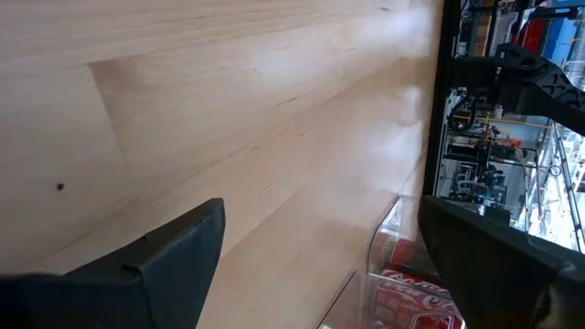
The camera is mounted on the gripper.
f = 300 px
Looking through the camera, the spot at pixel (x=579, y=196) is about 13.3 ft away.
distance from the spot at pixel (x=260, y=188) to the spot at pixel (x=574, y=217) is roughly 18.4 ft
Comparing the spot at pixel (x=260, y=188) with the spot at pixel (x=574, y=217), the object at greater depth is the spot at pixel (x=574, y=217).
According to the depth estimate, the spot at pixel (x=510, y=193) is 14.1 ft from the camera.
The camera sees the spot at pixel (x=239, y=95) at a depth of 0.4 ft.
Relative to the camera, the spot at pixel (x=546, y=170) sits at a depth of 14.0 ft.
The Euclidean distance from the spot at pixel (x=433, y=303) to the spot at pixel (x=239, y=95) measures 1.1 ft.
